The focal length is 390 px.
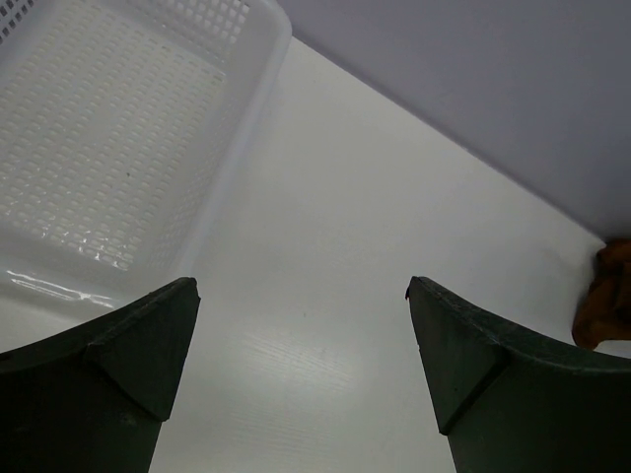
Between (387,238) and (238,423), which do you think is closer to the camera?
(238,423)

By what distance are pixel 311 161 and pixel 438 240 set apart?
0.225 meters

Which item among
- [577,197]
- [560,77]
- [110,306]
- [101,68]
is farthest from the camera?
[577,197]

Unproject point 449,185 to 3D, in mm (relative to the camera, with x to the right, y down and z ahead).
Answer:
(208, -89, 612)

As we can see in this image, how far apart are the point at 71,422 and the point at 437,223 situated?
0.558m

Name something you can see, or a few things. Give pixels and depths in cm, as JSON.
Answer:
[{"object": "basket", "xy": [99, 148], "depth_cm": 39.1}]

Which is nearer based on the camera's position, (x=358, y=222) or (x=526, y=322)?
(x=358, y=222)

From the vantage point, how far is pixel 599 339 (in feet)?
2.190

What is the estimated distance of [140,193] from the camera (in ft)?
1.311

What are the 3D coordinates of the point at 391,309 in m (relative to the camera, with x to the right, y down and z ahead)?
(0.097, 0.089, 0.507)

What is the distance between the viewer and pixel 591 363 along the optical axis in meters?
0.066

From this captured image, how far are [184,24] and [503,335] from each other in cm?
49.7

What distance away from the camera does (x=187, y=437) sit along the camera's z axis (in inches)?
14.51

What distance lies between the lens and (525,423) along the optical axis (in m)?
0.069

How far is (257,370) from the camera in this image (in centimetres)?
41.3

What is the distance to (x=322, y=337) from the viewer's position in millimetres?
455

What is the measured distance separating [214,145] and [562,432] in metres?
0.420

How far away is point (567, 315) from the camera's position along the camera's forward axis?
0.670 m
